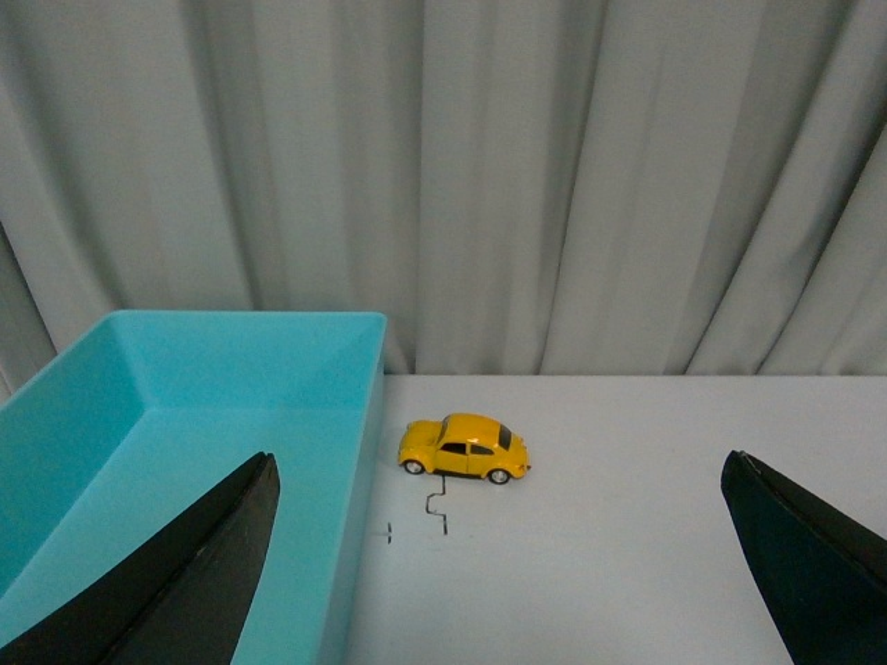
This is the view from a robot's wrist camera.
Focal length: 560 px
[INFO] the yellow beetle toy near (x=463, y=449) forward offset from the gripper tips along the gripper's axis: 10.0 inches
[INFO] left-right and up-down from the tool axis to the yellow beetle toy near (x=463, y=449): right by 0.3 inches, then down by 8.7 inches
